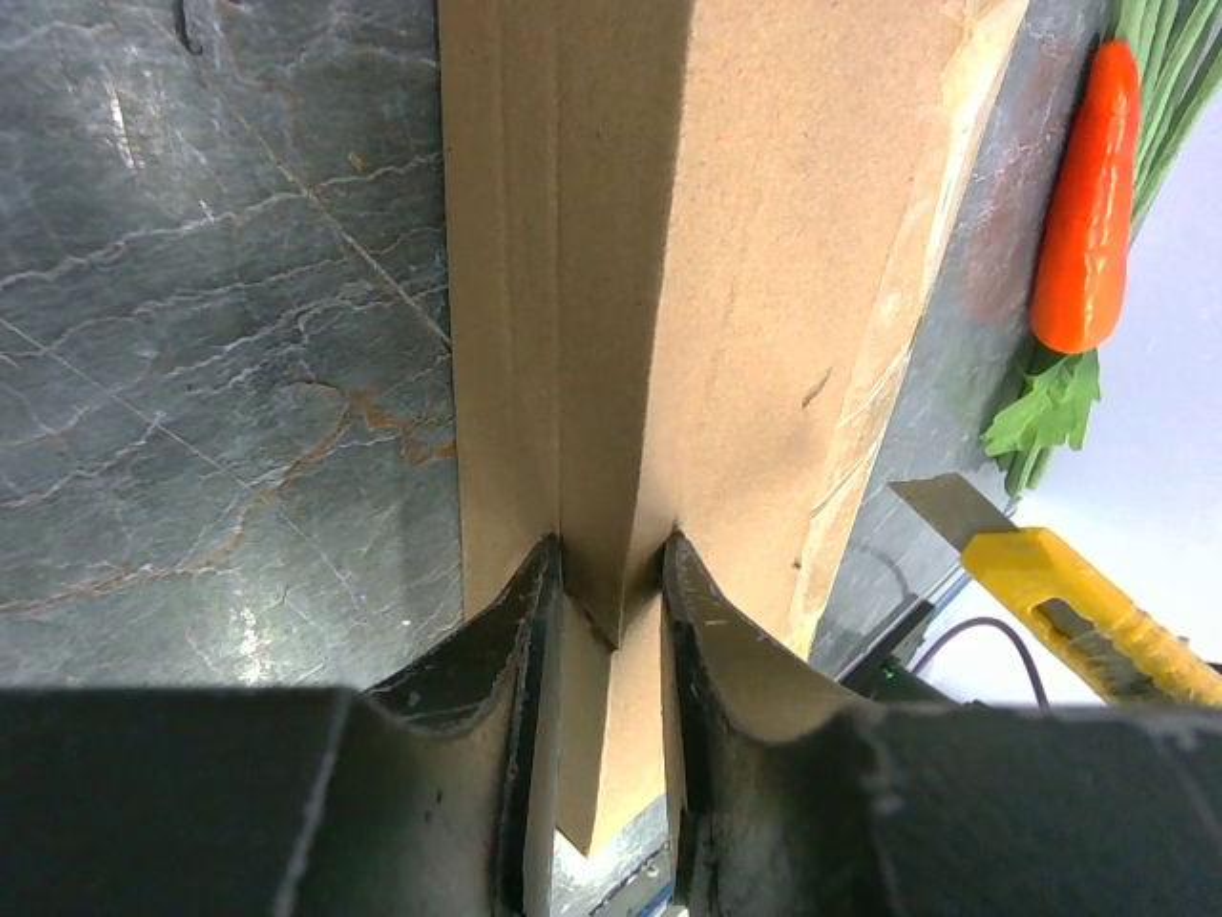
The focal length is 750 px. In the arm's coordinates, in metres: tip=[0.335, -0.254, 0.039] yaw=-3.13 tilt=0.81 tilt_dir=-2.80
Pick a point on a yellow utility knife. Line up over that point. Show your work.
Yellow utility knife: pixel (1131, 660)
Where the gripper would land: (503, 483)
Gap right in the image ~ 0.060 m
Gap up in the image ~ -0.013 m
Image right, in the arm's axes = (cos(yaw), sin(yaw)) = (cos(-3.13), sin(-3.13)) = (-1.000, -0.012)
Image up, in the arm's axes = (-sin(yaw), cos(yaw)) = (0.012, -1.000)
Move = gap right * image right + gap up * image up = 0.060 * (-1.000, -0.012) + (-0.013) * (0.012, -1.000) = (-0.060, 0.012) m
Target = tip + move = (0.335, -0.254) + (-0.060, 0.012) = (0.275, -0.242) m
Distance to move = sqrt((-0.060)**2 + 0.012**2) = 0.061 m
Lined up before the move (within 0.02 m)? 0.061 >= 0.02, so no
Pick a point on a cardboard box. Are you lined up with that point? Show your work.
Cardboard box: pixel (701, 195)
Where the gripper would land: (503, 483)
Gap right in the image ~ -0.001 m
Gap up in the image ~ 0.075 m
Image right, in the arm's axes = (cos(yaw), sin(yaw)) = (cos(-3.13), sin(-3.13)) = (-1.000, -0.012)
Image up, in the arm's axes = (-sin(yaw), cos(yaw)) = (0.012, -1.000)
Move = gap right * image right + gap up * image up = -0.001 * (-1.000, -0.012) + 0.075 * (0.012, -1.000) = (0.002, -0.075) m
Target = tip + move = (0.335, -0.254) + (0.002, -0.075) = (0.337, -0.329) m
Distance to move = sqrt(0.002**2 + (-0.075)**2) = 0.075 m
Lined up (within 0.02 m)? 0.075 >= 0.02, so no
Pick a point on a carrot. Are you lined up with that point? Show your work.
Carrot: pixel (1083, 256)
Where the gripper would land: (503, 483)
Gap right in the image ~ 0.341 m
Gap up in the image ~ -0.033 m (measured parallel to the ground, though from here the point appears above the landing spot)
Image right, in the arm's axes = (cos(yaw), sin(yaw)) = (cos(-3.13), sin(-3.13)) = (-1.000, -0.012)
Image up, in the arm's axes = (-sin(yaw), cos(yaw)) = (0.012, -1.000)
Move = gap right * image right + gap up * image up = 0.341 * (-1.000, -0.012) + (-0.033) * (0.012, -1.000) = (-0.341, 0.029) m
Target = tip + move = (0.335, -0.254) + (-0.341, 0.029) = (-0.006, -0.225) m
Distance to move = sqrt((-0.341)**2 + 0.029**2) = 0.342 m
Lined up (within 0.02 m)? 0.342 >= 0.02, so no
